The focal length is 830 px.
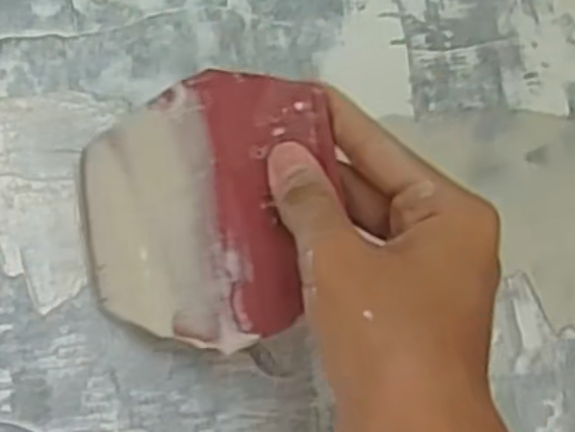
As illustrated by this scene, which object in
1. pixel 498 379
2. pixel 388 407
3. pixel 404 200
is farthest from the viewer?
pixel 498 379

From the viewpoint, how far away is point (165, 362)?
31.6 centimetres

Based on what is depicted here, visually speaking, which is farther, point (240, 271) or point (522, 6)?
point (522, 6)

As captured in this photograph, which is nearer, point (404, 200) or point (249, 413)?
point (404, 200)

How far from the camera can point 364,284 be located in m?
0.25

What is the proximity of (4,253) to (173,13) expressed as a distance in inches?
4.95

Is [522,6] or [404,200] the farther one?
[522,6]

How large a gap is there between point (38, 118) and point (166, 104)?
52mm

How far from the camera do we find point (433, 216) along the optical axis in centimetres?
26.8

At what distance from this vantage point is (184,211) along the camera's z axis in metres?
0.31

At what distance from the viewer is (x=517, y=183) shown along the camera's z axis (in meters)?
0.40

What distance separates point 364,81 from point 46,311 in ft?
0.58

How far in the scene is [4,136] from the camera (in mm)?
313

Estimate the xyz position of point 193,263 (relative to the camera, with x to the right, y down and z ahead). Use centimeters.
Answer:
(-3.4, 1.7, 30.3)

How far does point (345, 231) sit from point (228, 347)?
0.217 ft

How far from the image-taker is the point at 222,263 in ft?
0.99

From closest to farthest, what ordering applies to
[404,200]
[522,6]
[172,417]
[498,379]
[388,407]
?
[388,407], [404,200], [172,417], [498,379], [522,6]

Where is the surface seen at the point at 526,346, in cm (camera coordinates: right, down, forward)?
(10.7, 5.8, 37.9)

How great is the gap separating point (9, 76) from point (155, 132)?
2.49 inches

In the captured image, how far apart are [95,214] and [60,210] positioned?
1.5 cm

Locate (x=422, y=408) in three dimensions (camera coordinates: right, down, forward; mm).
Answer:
(37, 53, 234)

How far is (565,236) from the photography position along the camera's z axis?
15.78 inches

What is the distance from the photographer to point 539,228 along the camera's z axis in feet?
1.30
